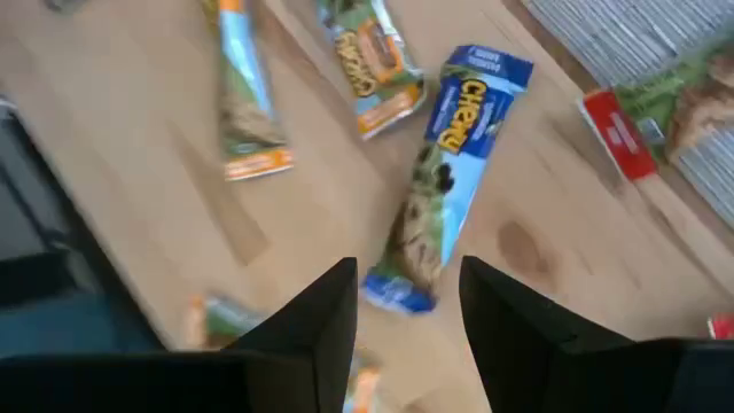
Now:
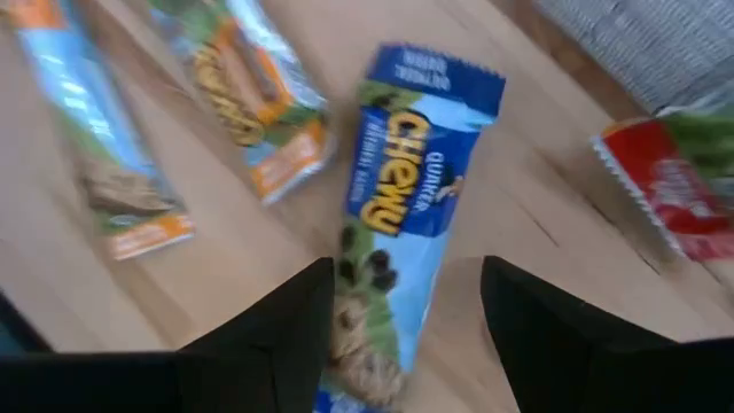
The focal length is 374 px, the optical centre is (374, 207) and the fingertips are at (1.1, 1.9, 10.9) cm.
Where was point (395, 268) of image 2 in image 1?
[453, 176]
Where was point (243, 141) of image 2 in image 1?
[363, 93]
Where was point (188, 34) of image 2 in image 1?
[343, 24]
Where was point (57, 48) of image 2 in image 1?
[236, 23]
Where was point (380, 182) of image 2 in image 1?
[452, 120]
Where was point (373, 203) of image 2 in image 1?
[446, 132]
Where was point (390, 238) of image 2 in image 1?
[453, 155]
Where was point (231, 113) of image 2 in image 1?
[360, 74]
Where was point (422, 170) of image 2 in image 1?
[480, 113]
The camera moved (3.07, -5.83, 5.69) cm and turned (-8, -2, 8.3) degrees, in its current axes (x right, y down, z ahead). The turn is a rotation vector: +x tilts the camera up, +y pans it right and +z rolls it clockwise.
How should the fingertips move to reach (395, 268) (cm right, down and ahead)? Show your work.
In image 1: (453, 176)
Lens distortion: small
Without the rotation = (453, 176) rotated by (8, 2, -8.3) degrees = (459, 110)
Parallax in y = 110 - 268 = -158 px
Pixels from centre = 110 - 207 = -97 px
Depth = (focal length * move down - pixels from centre * move ahead) / parallax = (374 * (-5.83) - (-97) * 5.69) / (-158) = (-2180.42 - (-551.93)) / (-158) = -1628.49 / (-158) = 10.3 cm
Right of the camera = (x - centre x) * depth / focal length = (395 - 374) * 10.3 / 374 = 0.6 cm
Down from the camera = (y - centre y) * depth / focal length = (268 - 207) * 10.3 / 374 = 1.7 cm
Offset = (right, down, depth) - fingertips = (0.6, 1.7, 10.3) - (1.1, 1.9, 10.9) = (-0.5, -0.2, -0.6) cm
Between the fingers? yes
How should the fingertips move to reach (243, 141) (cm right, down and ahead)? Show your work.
In image 1: (363, 93)
Lens distortion: small
Without the rotation = (363, 93) rotated by (8, 2, -8.3) degrees = (355, 35)
Parallax in x = 355 - 243 = 112 px
Pixels from centre = 355 - 374 = -19 px
Depth = (focal length * move right - pixels from centre * move ahead) / parallax = (374 * 3.07 - (-19) * 5.69) / 112 = (1148.18 - (-108.11)) / 112 = 1256.29 / 112 = 11.2 cm
Right of the camera = (x - centre x) * depth / focal length = (243 - 374) * 11.2 / 374 = -3.9 cm
Down from the camera = (y - centre y) * depth / focal length = (141 - 207) * 11.2 / 374 = -2.0 cm
Offset = (right, down, depth) - fingertips = (-3.9, -2.0, 11.2) - (1.1, 1.9, 10.9) = (-5.0, -3.9, 0.3) cm
Between the fingers? no
